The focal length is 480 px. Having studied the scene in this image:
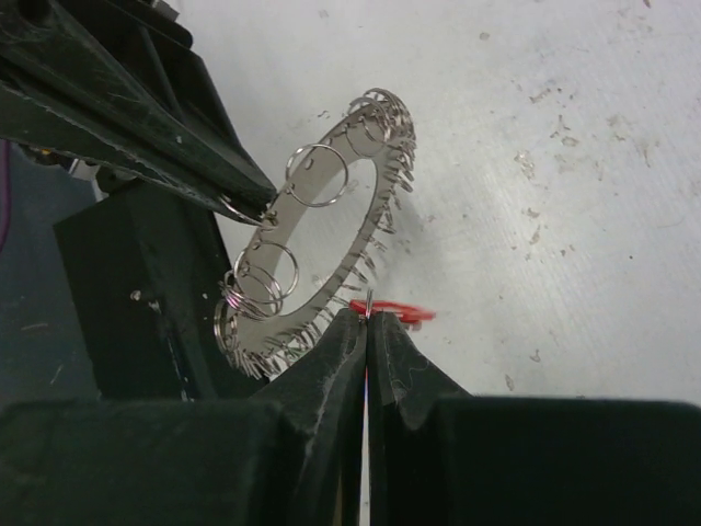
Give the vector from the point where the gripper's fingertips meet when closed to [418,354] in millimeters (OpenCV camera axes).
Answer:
(10, 2, -47)

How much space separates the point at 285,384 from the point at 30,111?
0.118m

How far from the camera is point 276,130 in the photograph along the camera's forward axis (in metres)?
0.371

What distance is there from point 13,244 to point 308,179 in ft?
1.238

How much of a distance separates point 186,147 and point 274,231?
3.8 centimetres

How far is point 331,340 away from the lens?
11.2cm

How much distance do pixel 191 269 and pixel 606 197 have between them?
303 millimetres

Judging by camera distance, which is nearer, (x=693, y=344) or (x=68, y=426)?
(x=68, y=426)

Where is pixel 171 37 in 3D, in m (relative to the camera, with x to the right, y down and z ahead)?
(-0.068, -0.086, 0.184)

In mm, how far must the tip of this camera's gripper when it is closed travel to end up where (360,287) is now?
190

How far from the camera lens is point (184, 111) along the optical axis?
0.557 feet

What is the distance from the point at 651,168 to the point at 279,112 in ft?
0.878

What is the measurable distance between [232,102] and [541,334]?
29.1cm

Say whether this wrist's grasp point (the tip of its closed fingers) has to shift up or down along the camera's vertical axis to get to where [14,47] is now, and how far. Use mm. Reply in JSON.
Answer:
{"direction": "up", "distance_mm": 77}

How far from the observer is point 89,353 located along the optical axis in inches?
15.21

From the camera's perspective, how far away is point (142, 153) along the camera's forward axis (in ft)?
0.488

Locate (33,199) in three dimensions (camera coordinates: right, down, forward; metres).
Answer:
(-0.273, -0.054, 0.421)

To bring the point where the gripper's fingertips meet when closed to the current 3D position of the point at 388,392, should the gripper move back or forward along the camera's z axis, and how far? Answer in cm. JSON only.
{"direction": "back", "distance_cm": 6.7}

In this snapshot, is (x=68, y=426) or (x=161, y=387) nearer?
(x=68, y=426)

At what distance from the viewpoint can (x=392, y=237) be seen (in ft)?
1.108

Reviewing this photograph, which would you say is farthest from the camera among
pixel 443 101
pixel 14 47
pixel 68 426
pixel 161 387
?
pixel 161 387

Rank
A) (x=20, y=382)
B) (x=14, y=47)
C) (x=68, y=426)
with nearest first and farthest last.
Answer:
(x=68, y=426)
(x=14, y=47)
(x=20, y=382)

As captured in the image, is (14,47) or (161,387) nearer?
(14,47)

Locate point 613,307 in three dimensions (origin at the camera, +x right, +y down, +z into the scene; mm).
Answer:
(169, 29, 295)

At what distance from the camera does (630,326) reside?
0.957ft

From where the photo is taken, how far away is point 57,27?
134 millimetres

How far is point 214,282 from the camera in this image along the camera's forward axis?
1.208 ft
